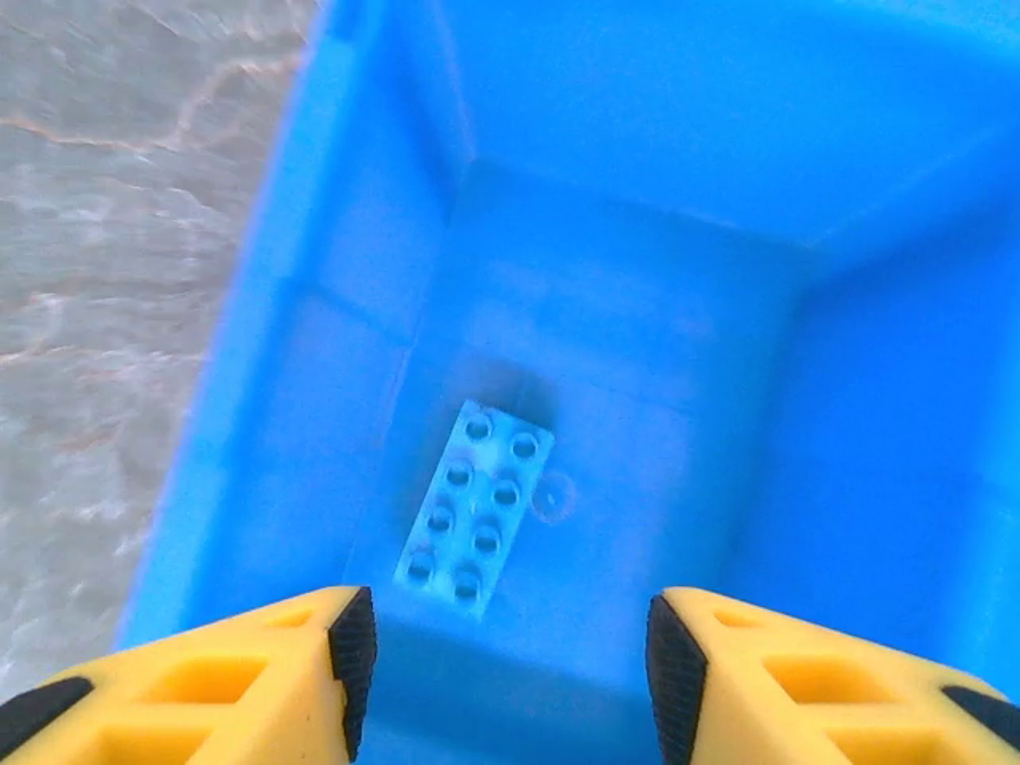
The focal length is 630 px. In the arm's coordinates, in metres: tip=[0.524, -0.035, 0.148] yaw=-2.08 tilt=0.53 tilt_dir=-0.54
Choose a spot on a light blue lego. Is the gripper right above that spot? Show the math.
Light blue lego: pixel (490, 469)
Spot straight below the gripper: (508, 521)
Error right in the image ≈ -0.006 m
Error up in the image ≈ 0.016 m
Image right, in the arm's axes = (cos(yaw), sin(yaw)) = (cos(-2.08), sin(-2.08)) = (-0.487, -0.873)
Image up, in the arm's axes = (-sin(yaw), cos(yaw)) = (0.873, -0.487)
Move = error right × image right + error up × image up = -0.006 × (-0.487, -0.873) + 0.016 × (0.873, -0.487) = (0.017, -0.003) m
New position = tip + move = (0.524, -0.035) + (0.017, -0.003) = (0.541, -0.038) m
Distance to move = √(0.017² + (-0.003)²) = 0.017 m
Lined up (within 0.02 m)? 0.017 < 0.02, so yes
